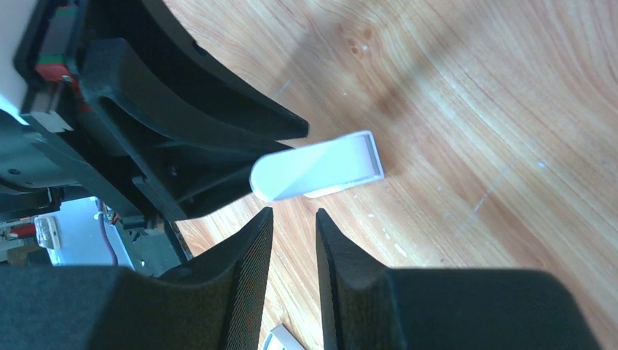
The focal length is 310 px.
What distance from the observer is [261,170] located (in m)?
0.146

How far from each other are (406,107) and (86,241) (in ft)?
2.037

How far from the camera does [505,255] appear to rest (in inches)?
5.89

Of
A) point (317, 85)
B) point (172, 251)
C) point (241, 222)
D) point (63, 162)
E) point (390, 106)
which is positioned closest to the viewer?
point (63, 162)

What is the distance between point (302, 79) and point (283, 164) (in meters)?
0.085

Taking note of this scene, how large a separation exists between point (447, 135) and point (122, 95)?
5.60 inches

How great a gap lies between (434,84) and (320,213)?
8.8cm

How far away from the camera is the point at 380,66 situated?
0.570 feet

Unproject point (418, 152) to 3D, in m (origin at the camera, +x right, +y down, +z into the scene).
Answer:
(0.060, -0.011, 0.168)

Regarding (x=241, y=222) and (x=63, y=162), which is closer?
(x=63, y=162)

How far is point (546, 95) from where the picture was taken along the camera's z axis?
13.1 centimetres

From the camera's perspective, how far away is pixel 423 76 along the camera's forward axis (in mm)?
160

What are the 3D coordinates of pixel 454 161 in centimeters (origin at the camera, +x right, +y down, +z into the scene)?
(7.5, -0.6, 15.8)

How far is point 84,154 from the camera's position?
109 mm

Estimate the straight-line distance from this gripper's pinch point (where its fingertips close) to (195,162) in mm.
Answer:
54

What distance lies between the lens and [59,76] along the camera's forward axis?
0.091 m

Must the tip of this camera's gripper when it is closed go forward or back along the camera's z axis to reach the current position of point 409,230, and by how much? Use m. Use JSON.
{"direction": "forward", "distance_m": 0.029}

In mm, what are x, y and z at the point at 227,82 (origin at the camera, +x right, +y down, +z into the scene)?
(-39, -45, 154)

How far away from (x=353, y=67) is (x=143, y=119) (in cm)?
12.4

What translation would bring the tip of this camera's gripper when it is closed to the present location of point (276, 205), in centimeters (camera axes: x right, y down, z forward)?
(-1.7, 0.5, 9.4)

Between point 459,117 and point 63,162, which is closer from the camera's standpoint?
point 63,162

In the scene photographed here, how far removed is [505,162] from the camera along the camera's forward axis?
14.4 cm

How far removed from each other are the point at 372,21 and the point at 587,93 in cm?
10.4

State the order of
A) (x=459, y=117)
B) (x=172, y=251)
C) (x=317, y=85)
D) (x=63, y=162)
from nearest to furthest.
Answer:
(x=63, y=162)
(x=459, y=117)
(x=317, y=85)
(x=172, y=251)

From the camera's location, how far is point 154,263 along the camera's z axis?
39.3 centimetres

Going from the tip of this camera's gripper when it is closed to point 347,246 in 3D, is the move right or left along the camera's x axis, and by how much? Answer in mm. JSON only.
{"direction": "right", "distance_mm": 19}

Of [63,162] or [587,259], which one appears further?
[587,259]
